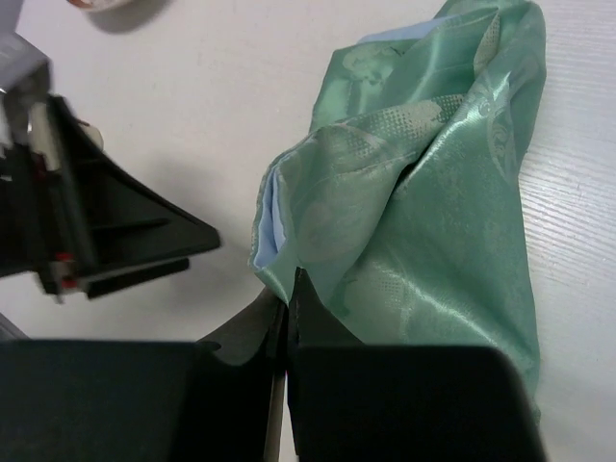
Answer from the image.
Could you figure out which of the surface at <554, 72> and the surface at <309, 117> is farther away? Reply in plain English.
The surface at <309, 117> is further.

Depth to the surface at <313, 243>, please. Report lengths in cm. Reply in plain English.
Approximately 17.8cm.

So how far away from us is the surface at <46, 40> in this picture (cm)? Reply in plain English.
Somewhere near 52.0cm.

